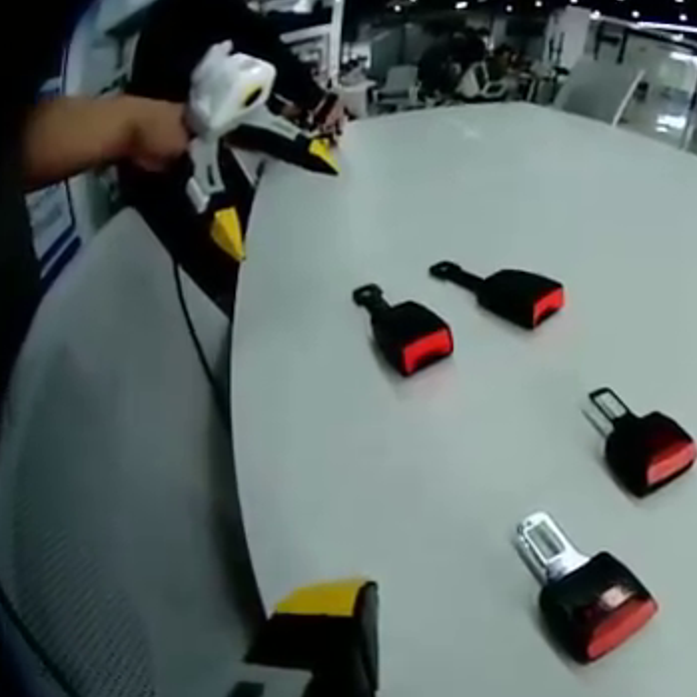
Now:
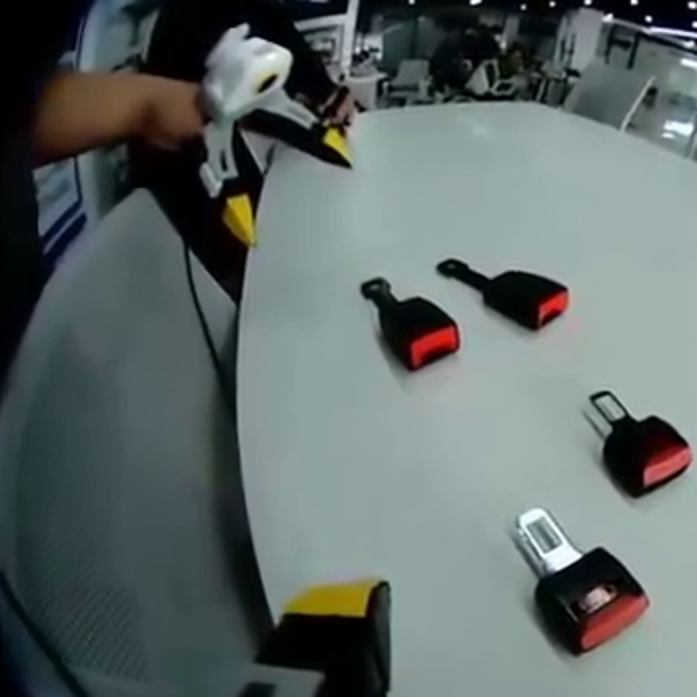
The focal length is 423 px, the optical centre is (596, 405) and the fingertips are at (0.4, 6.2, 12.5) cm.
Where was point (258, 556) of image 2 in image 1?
[255, 570]
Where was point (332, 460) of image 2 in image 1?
[328, 470]
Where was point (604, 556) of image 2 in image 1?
[608, 560]
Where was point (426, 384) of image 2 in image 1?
[421, 389]
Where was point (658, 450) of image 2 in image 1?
[661, 447]
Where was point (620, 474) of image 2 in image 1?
[622, 473]
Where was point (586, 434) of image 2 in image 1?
[586, 433]
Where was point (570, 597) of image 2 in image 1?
[575, 604]
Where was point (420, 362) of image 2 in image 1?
[414, 367]
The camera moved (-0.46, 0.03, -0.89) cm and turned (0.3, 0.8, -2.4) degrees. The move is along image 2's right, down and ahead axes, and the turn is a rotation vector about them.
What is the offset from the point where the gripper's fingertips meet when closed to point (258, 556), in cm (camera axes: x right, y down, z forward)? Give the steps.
In image 1: (255, 570)
Lens distortion: too large to triangulate
Depth ≈ 18.5 cm
Right of the camera ≈ -20.7 cm
Down from the camera ≈ 9.3 cm
Offset = (right, down, depth) − fingertips = (-20.7, 9.3, 18.5) − (0.4, 6.2, 12.5) = (-21.1, 3.1, 6.0) cm
If I closed now, would that point be between the fingertips? no
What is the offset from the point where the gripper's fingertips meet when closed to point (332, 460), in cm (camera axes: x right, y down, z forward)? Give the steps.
In image 1: (328, 470)
Lens distortion: too large to triangulate
Depth ≈ 24.6 cm
Right of the camera ≈ -18.0 cm
Down from the camera ≈ 3.8 cm
Offset = (right, down, depth) − fingertips = (-18.0, 3.8, 24.6) − (0.4, 6.2, 12.5) = (-18.4, -2.4, 12.1) cm
If I closed now, would that point be between the fingertips? no
